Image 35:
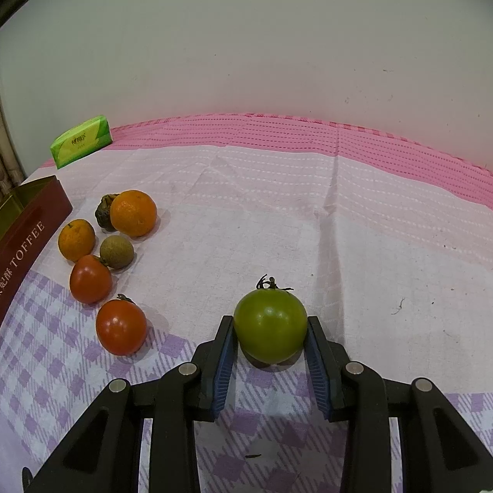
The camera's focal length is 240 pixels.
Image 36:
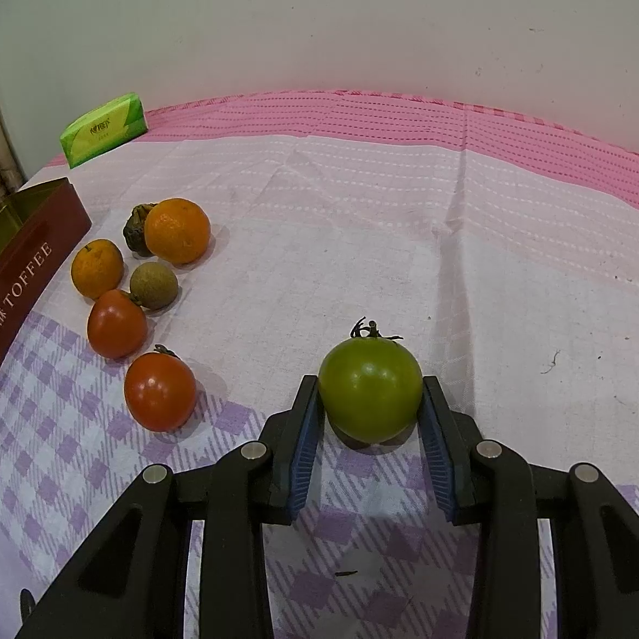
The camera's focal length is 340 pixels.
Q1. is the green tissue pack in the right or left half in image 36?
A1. Left

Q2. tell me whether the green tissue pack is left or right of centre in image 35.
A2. Left

